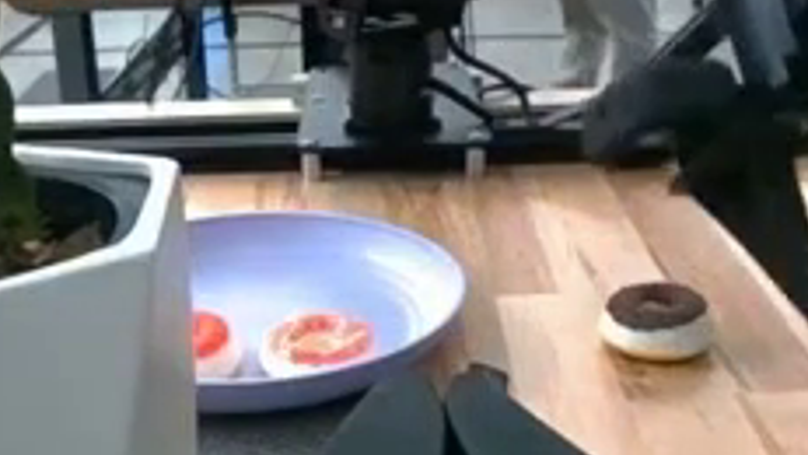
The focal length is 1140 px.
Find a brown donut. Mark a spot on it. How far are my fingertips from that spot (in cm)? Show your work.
Where the fingertips would meet: at (453, 434), depth ≈ 11.0 cm
Brown donut: at (655, 323), depth ≈ 48.8 cm
Ahead = object depth - fingertip depth = 48.8 - 11.0 = 37.8 cm
Right of the fingertips ≈ 12.2 cm
Down from the fingertips ≈ 1.9 cm
Distance = √(ahead² + right² + down²) = √(37.8² + 12.2² + 1.9²) = 39.8 cm
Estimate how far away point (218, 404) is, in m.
0.45
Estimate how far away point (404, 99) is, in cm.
73.8
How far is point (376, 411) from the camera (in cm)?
9.4
